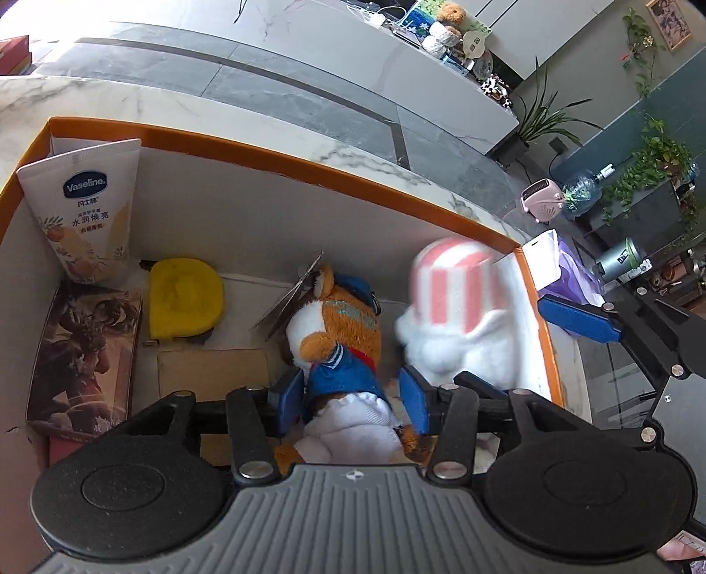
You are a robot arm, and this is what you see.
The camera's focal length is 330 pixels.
What's the distance to the point at x=495, y=155 from the camera position? Answer in cm. Reply in plain English. Answer: The camera's distance to the point at x=495, y=155 comes out to 158 cm.
What's the distance between the point at x=124, y=360 and the point at x=219, y=393? Answer in cm. Reply in plain English. Answer: The vector from the point at x=124, y=360 to the point at x=219, y=393 has a length of 5 cm.
Range to the point at x=407, y=35? Answer in cm. Reply in plain English. Answer: The point at x=407, y=35 has a depth from the camera of 108 cm.
What's the distance to the point at x=533, y=133 from the camera position? Answer in cm. Reply in plain English. Answer: The distance from the camera to the point at x=533, y=133 is 143 cm.
Does the point at x=124, y=360 lie beyond 20 cm of the camera? Answer: no
What's the range from the camera to the point at x=283, y=56? Answer in cm. Reply in plain English. Answer: The z-distance from the camera to the point at x=283, y=56 is 107 cm.
Depth of the point at x=219, y=393 from the viewer? Answer in cm. Reply in plain English. Answer: Relative to the camera, the point at x=219, y=393 sits at a depth of 14 cm.
